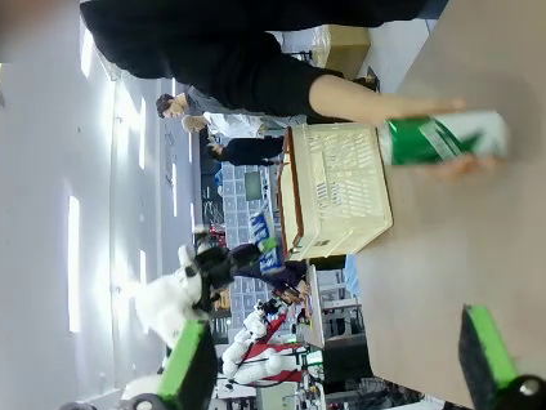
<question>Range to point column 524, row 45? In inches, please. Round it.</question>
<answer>approx. 19in</answer>
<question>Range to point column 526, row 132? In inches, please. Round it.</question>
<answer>approx. 20in</answer>
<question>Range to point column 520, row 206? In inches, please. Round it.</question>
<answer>approx. 22in</answer>
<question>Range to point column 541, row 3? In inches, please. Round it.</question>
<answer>approx. 17in</answer>
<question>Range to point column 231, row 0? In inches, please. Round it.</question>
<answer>approx. 26in</answer>
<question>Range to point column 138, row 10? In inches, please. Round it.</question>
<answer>approx. 25in</answer>
